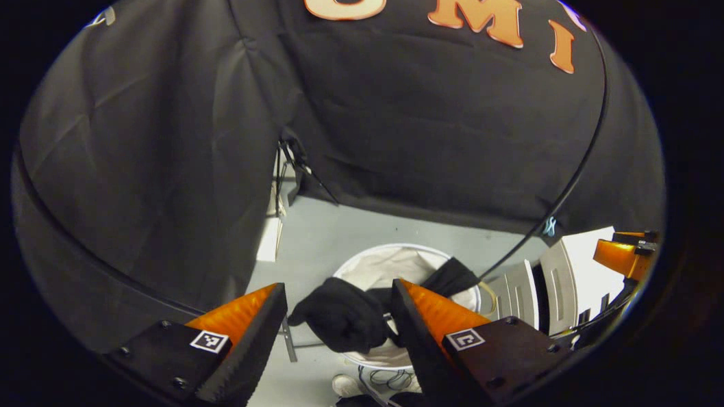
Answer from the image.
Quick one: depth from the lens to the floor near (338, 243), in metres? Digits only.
1.213
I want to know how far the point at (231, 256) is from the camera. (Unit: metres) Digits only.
0.834
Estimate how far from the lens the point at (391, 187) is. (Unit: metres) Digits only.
1.166
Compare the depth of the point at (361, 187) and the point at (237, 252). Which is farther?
point at (361, 187)
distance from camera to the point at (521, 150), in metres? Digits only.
0.762
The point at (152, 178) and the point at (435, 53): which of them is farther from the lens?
point at (435, 53)
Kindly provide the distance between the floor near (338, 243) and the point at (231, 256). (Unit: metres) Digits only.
0.587
